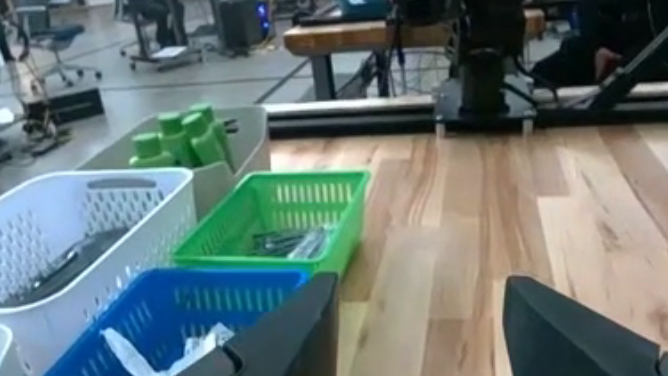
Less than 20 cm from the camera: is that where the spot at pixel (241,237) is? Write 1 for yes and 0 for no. 0
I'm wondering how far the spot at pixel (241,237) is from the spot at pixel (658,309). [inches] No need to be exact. 12 in
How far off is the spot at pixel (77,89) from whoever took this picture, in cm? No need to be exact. 470 cm
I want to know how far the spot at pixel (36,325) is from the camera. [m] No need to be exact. 0.30 m
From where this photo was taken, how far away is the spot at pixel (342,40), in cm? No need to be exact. 175 cm
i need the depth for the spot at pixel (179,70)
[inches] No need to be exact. 197 in
